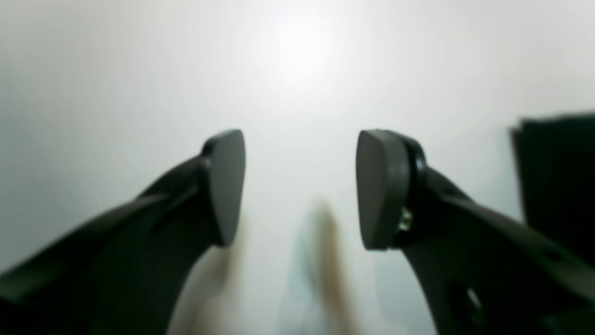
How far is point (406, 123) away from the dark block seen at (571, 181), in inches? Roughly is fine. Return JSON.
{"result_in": 4}
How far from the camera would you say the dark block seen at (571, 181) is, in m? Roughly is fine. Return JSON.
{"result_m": 0.18}
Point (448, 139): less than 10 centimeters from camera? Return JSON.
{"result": false}
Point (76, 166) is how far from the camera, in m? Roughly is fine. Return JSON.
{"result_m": 0.18}
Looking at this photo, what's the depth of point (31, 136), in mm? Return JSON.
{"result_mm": 184}
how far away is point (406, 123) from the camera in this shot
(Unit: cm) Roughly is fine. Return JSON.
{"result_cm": 19}
